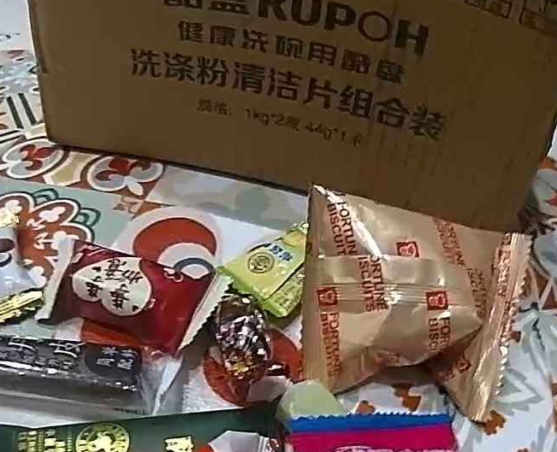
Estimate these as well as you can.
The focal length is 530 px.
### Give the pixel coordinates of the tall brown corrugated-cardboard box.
<293, 40>

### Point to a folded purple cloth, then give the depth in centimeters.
I can't spot any folded purple cloth.

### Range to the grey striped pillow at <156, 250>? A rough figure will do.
I don't see a grey striped pillow.

